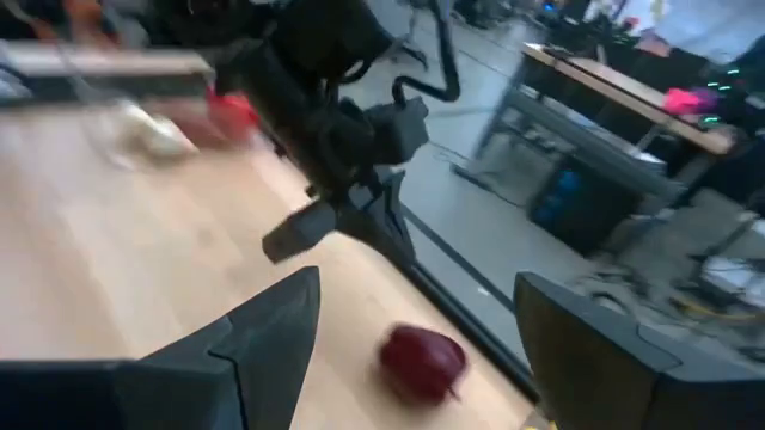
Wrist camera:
the fruit seen at [421, 361] breadth (cm) = 7.6
distance camera to the fruit seen at [421, 361] (cm) = 35.5
